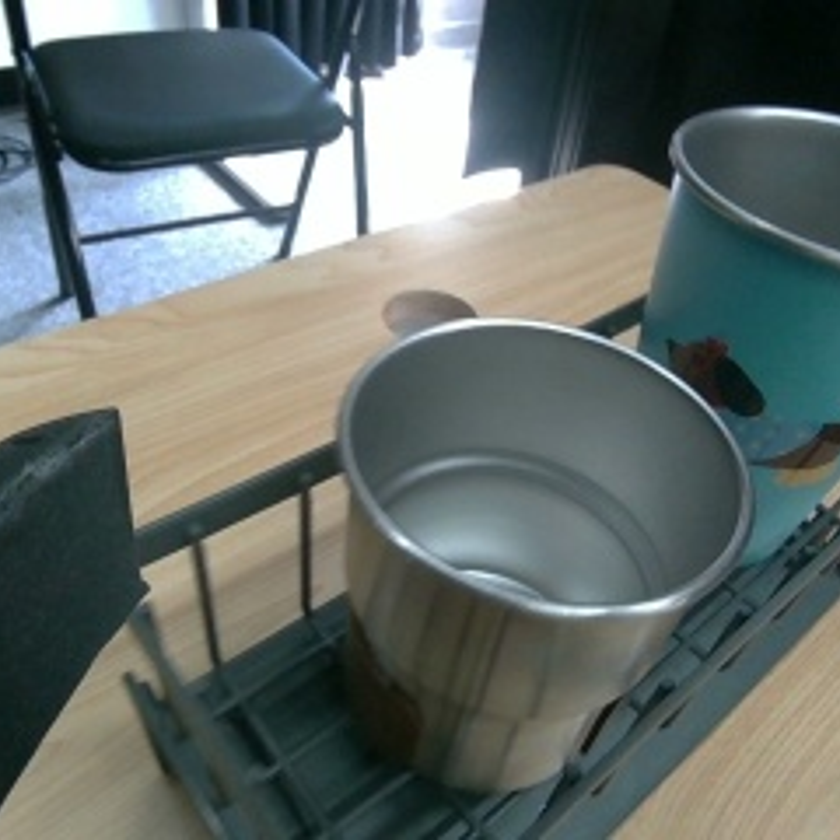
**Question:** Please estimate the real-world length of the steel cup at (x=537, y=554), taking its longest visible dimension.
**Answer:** Somewhere around 4 inches.

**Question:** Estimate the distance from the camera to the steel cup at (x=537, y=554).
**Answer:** Close to 7 inches.

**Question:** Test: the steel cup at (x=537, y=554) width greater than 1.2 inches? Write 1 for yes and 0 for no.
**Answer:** 1

